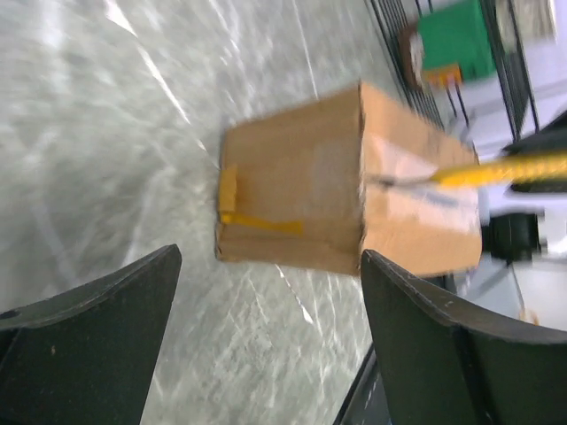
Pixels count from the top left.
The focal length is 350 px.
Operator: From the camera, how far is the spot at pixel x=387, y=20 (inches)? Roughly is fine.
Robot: 21 in.
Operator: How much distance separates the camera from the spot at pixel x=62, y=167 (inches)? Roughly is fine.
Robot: 8 in.
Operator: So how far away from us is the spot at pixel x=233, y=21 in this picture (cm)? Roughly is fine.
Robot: 32 cm.
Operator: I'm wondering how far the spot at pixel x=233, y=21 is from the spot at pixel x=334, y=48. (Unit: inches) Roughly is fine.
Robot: 6 in.
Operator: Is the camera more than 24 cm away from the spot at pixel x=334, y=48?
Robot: Yes.
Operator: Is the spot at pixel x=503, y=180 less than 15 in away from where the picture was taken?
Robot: Yes.
